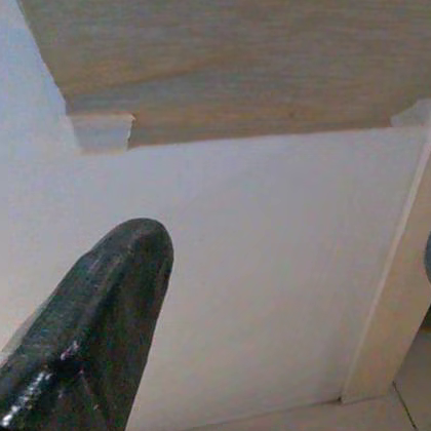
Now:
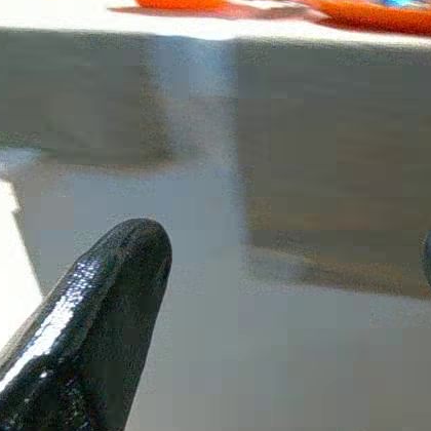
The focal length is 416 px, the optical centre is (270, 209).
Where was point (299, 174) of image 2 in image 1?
[79, 7]
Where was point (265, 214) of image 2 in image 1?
[60, 63]
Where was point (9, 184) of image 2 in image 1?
out of view
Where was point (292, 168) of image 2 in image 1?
[71, 1]
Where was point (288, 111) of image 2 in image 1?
out of view
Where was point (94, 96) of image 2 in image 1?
out of view
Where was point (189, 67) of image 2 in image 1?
out of view
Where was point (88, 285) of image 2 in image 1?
on the gripper
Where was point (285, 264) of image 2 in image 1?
[100, 116]
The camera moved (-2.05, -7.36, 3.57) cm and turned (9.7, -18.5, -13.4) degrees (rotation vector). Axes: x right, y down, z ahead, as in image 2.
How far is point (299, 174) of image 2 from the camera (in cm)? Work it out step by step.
Match in image 1: (79, 7)
Lens distortion: small
Corrected for the turn = (79, 7) rotated by (-9.7, 18.5, 13.4) degrees = (268, 80)
Shift in y = 80 - 174 = -94 px
Pixels from centre = 80 - 209 = -129 px
Depth = (focal length · move down - pixels from centre · move ahead) / shift = (416 · (-7.36) - (-129) · 3.57) / (-94) = (-3061.76 - (-460.53)) / (-94) = -2601.23 / (-94) = 27.7 cm
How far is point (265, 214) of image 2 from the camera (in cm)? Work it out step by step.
Match in image 1: (60, 63)
Lens distortion: small
Corrected for the turn = (60, 63) rotated by (-9.7, 18.5, 13.4) degrees = (240, 123)
Shift in y = 123 - 214 = -91 px
Pixels from centre = 123 - 209 = -86 px
Depth = (focal length · move down - pixels from centre · move ahead) / shift = (416 · (-7.36) - (-86) · 3.57) / (-91) = (-3061.76 - (-307.02)) / (-91) = -2754.74 / (-91) = 30.3 cm
